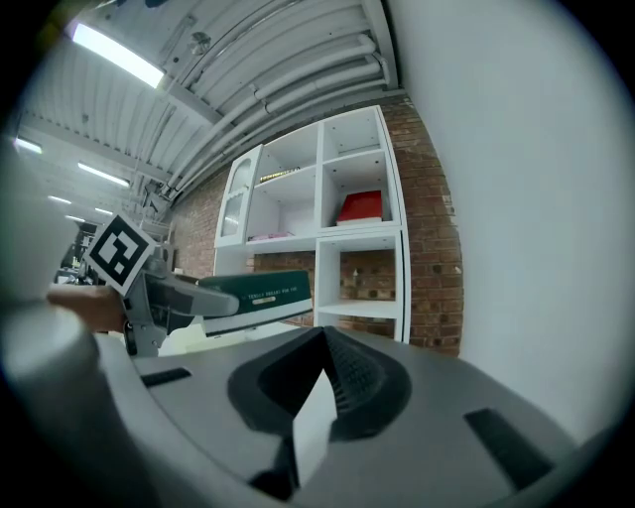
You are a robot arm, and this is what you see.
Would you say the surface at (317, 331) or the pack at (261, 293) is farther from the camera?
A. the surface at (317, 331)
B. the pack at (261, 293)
B

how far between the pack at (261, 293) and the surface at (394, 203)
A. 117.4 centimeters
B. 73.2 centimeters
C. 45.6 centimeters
C

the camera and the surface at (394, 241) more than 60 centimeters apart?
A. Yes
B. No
B

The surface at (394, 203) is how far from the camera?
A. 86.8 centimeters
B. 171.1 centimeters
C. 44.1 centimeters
C

